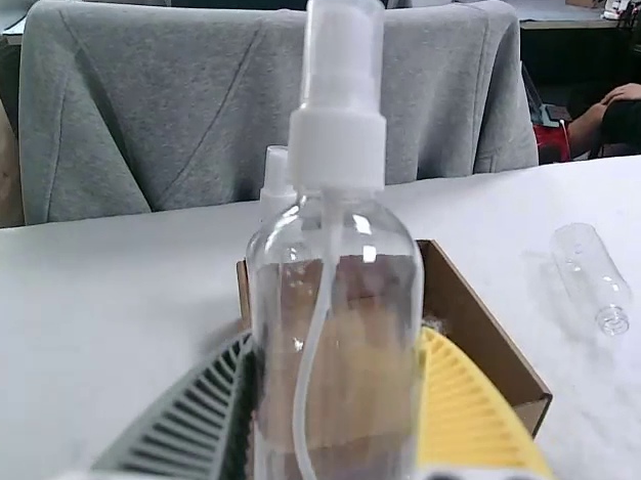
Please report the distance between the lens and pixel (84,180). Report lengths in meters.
0.461 m
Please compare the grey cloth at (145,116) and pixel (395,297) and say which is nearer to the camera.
pixel (395,297)
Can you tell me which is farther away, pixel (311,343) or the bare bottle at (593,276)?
the bare bottle at (593,276)
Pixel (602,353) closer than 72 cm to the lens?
yes
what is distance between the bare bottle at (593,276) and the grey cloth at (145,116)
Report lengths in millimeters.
425 mm
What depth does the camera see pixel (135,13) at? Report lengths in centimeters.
38.5 cm
